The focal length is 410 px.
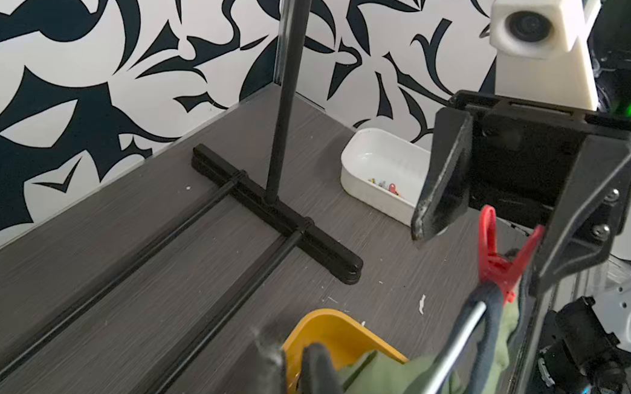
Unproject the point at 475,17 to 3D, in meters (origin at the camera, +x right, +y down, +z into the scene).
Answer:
(0.300, -0.318, 0.752)

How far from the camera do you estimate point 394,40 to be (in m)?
0.861

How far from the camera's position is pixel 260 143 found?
891mm

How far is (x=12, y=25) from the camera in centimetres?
47.8

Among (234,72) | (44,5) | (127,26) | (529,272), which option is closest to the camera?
(529,272)

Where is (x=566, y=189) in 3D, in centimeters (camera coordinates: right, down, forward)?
(11.7, -0.5, 20.2)

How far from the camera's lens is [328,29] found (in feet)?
3.055

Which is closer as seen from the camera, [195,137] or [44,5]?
[44,5]

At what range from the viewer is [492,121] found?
0.797ft

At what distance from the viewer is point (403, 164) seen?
0.904 metres

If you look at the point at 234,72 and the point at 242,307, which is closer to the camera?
the point at 242,307

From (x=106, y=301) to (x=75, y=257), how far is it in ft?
0.317

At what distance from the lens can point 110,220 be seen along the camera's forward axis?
68.8 centimetres

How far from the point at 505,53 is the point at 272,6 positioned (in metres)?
0.803

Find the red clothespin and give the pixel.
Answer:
[500,269]

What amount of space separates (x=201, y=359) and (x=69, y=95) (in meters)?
0.424

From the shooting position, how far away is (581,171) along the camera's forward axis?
0.204 metres

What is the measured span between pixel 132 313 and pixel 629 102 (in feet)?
2.014
